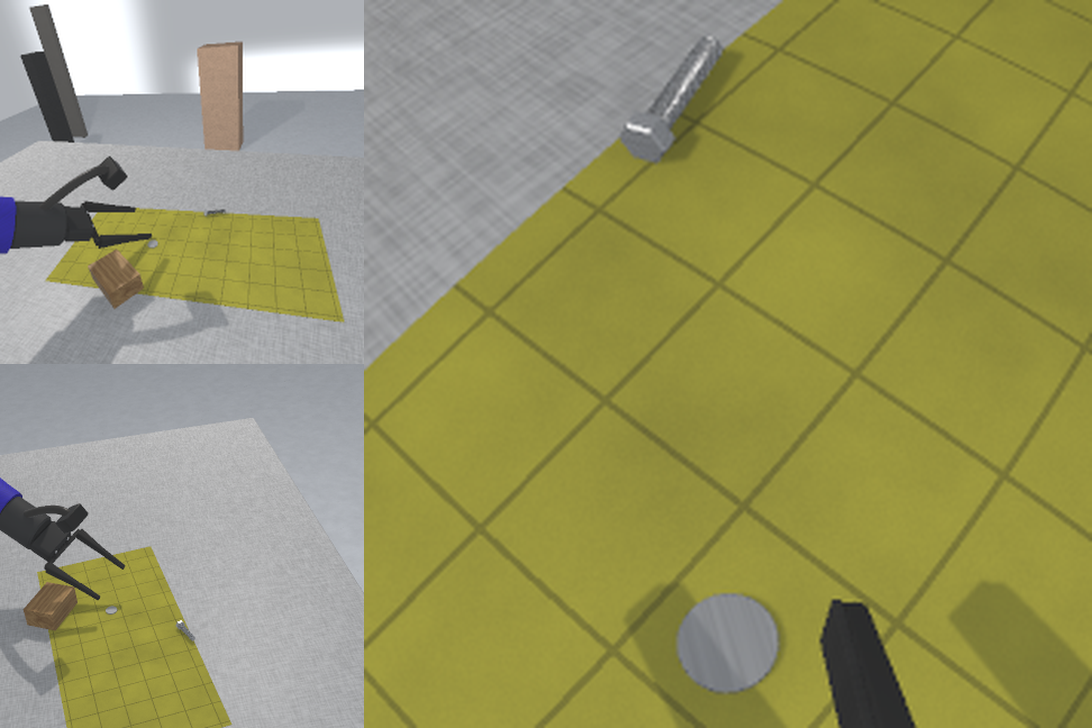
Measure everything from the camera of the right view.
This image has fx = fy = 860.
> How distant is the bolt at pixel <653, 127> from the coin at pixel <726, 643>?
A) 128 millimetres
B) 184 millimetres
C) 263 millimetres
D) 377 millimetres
A
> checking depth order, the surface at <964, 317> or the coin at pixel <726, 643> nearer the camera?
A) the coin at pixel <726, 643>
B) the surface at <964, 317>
A
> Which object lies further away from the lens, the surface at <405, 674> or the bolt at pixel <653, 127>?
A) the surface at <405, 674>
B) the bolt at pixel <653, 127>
B
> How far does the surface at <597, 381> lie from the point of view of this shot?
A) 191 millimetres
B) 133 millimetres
A
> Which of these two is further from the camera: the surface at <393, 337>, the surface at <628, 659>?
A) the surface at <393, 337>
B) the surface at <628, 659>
A
